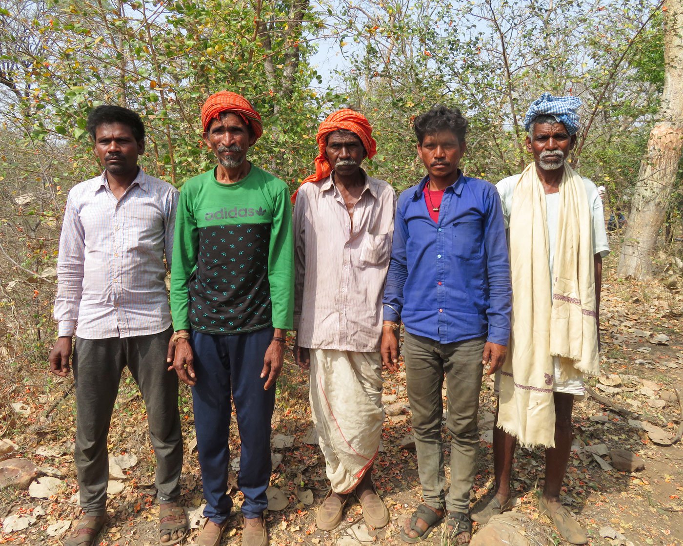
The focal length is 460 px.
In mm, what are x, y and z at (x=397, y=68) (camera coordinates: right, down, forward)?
(648, -2353, 5293)

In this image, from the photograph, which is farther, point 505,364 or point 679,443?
point 679,443

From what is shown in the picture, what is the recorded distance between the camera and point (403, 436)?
362 centimetres

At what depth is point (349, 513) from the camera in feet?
9.08

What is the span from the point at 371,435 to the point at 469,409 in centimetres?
60

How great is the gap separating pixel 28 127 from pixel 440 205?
3195 mm

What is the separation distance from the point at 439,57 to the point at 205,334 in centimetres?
440

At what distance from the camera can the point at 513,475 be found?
120 inches

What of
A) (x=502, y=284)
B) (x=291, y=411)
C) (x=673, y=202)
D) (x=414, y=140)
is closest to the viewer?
(x=502, y=284)

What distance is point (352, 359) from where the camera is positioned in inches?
102

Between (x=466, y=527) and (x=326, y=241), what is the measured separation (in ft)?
5.61

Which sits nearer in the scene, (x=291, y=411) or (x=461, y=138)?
(x=461, y=138)

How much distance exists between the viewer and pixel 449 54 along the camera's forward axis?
531cm

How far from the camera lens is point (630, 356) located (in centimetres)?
500

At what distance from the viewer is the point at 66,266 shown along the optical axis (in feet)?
8.09

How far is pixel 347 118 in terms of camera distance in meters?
2.45

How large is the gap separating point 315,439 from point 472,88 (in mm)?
4183

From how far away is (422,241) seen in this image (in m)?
2.37

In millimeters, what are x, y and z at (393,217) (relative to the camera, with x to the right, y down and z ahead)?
(299, -316, 2629)

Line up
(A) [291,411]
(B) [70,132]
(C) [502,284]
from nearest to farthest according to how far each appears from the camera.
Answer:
(C) [502,284] < (B) [70,132] < (A) [291,411]

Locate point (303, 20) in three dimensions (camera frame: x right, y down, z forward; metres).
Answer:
(-0.30, -2.03, 3.71)

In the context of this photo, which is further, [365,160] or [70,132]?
[365,160]

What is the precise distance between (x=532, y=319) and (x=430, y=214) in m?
0.75
